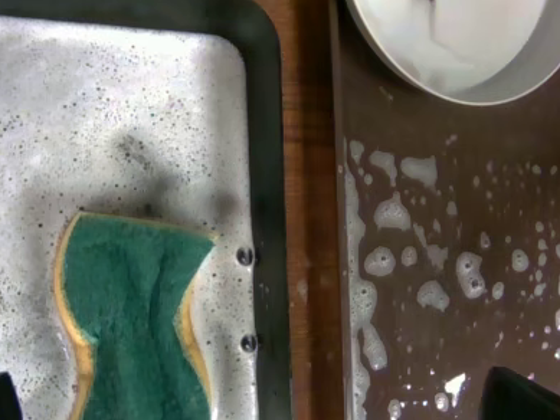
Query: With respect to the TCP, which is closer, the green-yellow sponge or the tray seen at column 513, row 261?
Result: Nearer: the green-yellow sponge
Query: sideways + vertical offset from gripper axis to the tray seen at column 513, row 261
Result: Right: 174 mm and down: 83 mm
